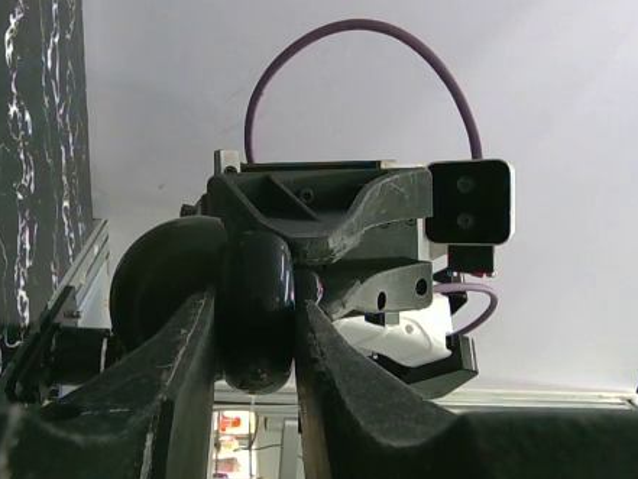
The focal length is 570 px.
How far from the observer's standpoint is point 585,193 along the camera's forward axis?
34.05 inches

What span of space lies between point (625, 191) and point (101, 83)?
0.760m

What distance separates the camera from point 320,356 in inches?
4.13

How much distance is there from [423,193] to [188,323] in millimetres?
164

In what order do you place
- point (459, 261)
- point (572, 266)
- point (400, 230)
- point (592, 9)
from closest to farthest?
1. point (400, 230)
2. point (459, 261)
3. point (592, 9)
4. point (572, 266)

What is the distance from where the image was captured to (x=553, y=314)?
956 mm

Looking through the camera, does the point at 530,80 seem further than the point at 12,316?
Yes

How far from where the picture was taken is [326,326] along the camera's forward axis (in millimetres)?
123

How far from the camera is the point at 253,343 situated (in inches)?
5.36

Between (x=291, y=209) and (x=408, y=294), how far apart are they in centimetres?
7.5

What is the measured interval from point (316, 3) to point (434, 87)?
194mm

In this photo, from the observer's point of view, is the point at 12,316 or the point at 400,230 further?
the point at 12,316

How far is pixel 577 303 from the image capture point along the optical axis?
0.950 m

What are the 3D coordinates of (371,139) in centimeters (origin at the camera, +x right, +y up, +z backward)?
(7.1, 13.8, -79.7)

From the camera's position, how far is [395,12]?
2.413 feet

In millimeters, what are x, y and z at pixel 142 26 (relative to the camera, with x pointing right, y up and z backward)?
(-226, 272, -702)

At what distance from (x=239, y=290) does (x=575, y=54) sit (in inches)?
30.74

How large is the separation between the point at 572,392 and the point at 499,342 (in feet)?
0.579

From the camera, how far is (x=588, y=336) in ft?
3.227

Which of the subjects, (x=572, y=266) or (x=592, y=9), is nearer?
(x=592, y=9)

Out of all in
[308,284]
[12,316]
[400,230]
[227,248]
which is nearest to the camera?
[227,248]

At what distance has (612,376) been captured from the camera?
1.029 metres

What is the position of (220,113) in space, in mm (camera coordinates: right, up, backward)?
(-134, 171, -763)
